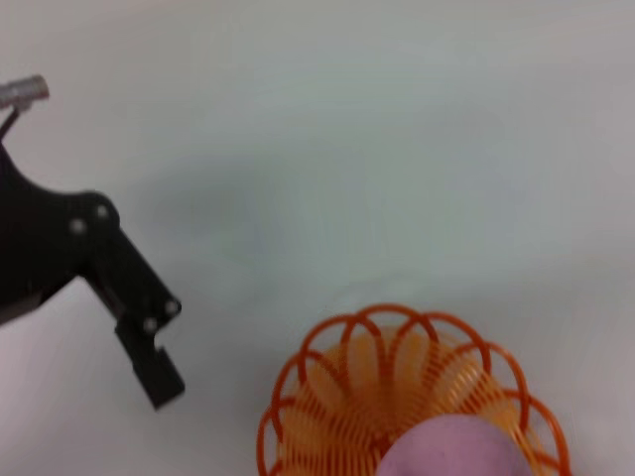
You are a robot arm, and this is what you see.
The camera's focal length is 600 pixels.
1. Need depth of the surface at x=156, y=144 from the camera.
16.7 inches.
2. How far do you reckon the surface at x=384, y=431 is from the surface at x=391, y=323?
2.3 inches.
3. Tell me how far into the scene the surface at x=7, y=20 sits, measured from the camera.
20.5 inches.
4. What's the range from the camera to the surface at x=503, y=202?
14.5 inches.
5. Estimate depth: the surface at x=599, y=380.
12.0 inches.
